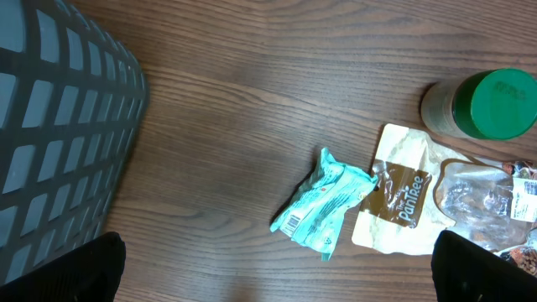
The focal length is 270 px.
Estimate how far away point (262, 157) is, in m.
0.334
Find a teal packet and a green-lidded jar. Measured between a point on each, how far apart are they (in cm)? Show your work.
Teal packet: pixel (340, 184), depth ~ 30.7 cm
Green-lidded jar: pixel (480, 106), depth ~ 24.7 cm
Gap in the image plane ~ 13.8 cm
Depth gap = 30.7 - 24.7 = 6.0 cm
Straight-line distance = sqrt(gap in the image plane**2 + depth gap**2) = sqrt(13.8**2 + 6.0**2) = 15.0 cm
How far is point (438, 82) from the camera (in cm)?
32.5
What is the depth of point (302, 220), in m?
0.323
